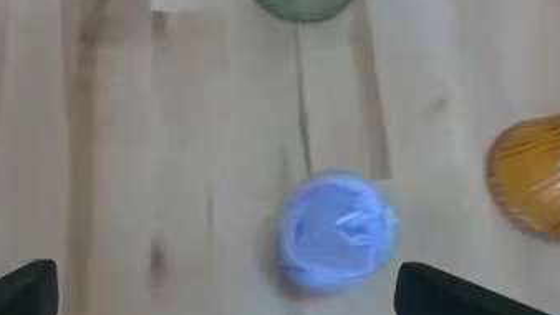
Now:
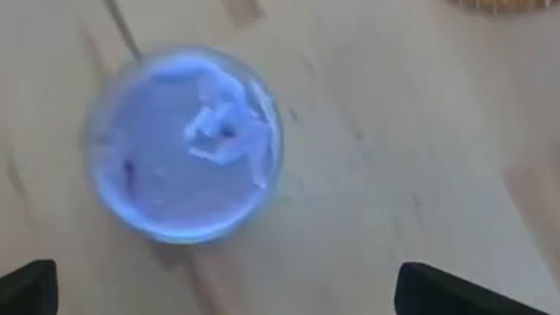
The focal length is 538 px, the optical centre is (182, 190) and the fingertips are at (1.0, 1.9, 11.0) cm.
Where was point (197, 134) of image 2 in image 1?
[344, 224]
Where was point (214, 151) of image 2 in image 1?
[351, 237]
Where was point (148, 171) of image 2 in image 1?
[309, 233]
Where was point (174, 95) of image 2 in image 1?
[340, 198]
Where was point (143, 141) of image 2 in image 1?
[312, 216]
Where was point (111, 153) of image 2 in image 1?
[293, 215]
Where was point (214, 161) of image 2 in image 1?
[348, 242]
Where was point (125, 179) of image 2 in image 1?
[295, 232]
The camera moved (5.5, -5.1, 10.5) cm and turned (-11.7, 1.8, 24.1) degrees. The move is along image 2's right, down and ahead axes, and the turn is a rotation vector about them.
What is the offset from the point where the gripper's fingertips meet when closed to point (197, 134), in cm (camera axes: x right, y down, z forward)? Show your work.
Same point in image 1: (344, 224)
Lens distortion: small
Corrected for the turn = (344, 224) rotated by (11.7, -1.8, -24.1) degrees = (306, 50)
Disparity in x = 306 − 197 = 109 px
Pixels from centre = 306 − 182 = 124 px
Depth = (focal length × move right − pixels from centre × move ahead) ÷ disparity = (538 × 5.5 − 124 × 10.5) ÷ 109 = (2959 − 1302) ÷ 109 = 1657 ÷ 109 = 15.2 cm
Right of the camera = (x − centre x) × depth ÷ focal length = (197 − 182) × 15.2 ÷ 538 = 0.4 cm
Down from the camera = (y − centre y) × depth ÷ focal length = (134 − 190) × 15.2 ÷ 538 = -1.6 cm
From the fingertips = (right, down, depth) − fingertips = (0.4, -1.6, 15.2) − (1.0, 1.9, 11.0) = (-0.6, -3.5, 4.2) cm
Would closing now pinch that exact spot? no
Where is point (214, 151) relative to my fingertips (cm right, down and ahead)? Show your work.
Same point in image 1: (351, 237)
Lens distortion: small
Corrected for the turn = (351, 237) rotated by (11.7, -1.8, -24.1) degrees = (317, 60)
Disparity in x = 317 − 214 = 103 px
Pixels from centre = 317 − 182 = 135 px
Depth = (focal length × move right − pixels from centre × move ahead) ÷ disparity = (538 × 5.5 − 135 × 10.5) ÷ 103 = (2959 − 1417.5) ÷ 103 = 1541.5 ÷ 103 = 15.0 cm
Right of the camera = (x − centre x) × depth ÷ focal length = (214 − 182) × 15.0 ÷ 538 = 0.9 cm
Down from the camera = (y − centre y) × depth ÷ focal length = (151 − 190) × 15.0 ÷ 538 = -1.1 cm
From the fingertips = (right, down, depth) − fingertips = (0.9, -1.1, 15.0) − (1.0, 1.9, 11.0) = (-0.1, -3.0, 4.0) cm
Would closing now pinch that exact spot? no
